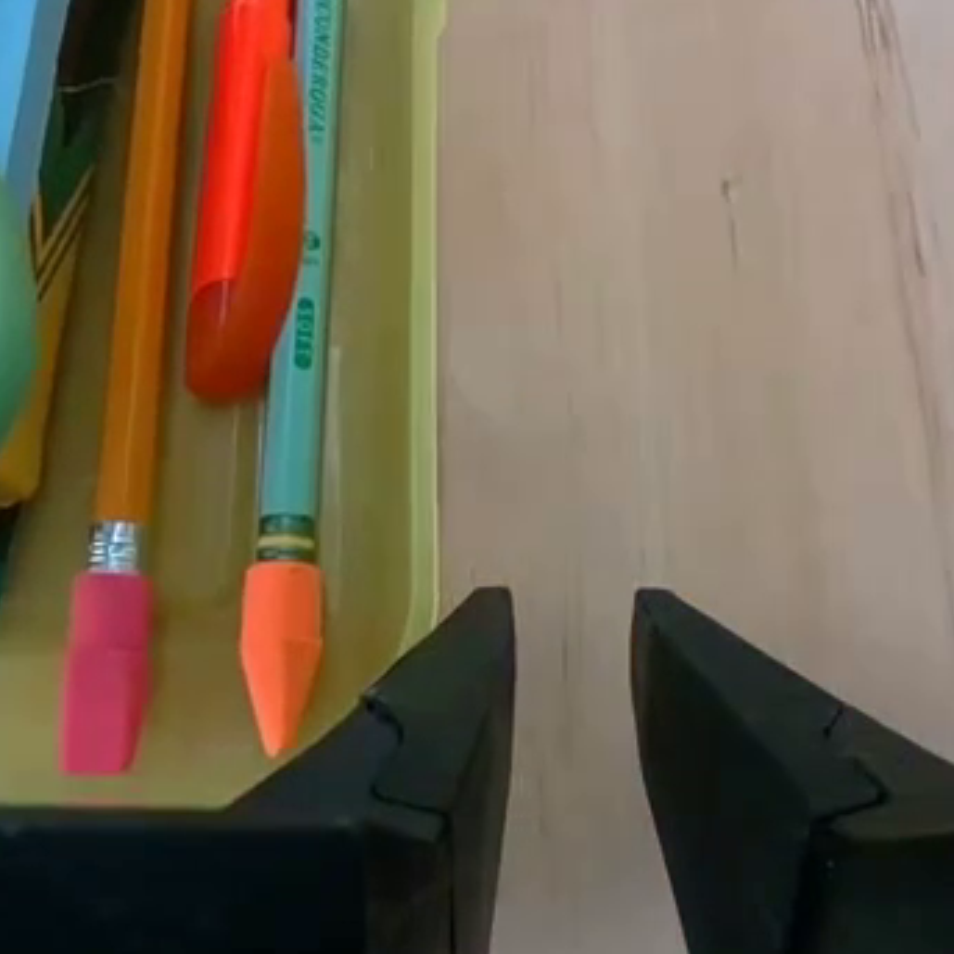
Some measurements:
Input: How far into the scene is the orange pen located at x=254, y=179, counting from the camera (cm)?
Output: The orange pen located at x=254, y=179 sits about 11.8 cm away.
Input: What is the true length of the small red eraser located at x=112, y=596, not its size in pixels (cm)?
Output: 2.3 cm end to end.
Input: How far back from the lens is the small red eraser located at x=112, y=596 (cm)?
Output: It's roughly 10.9 cm from the lens.
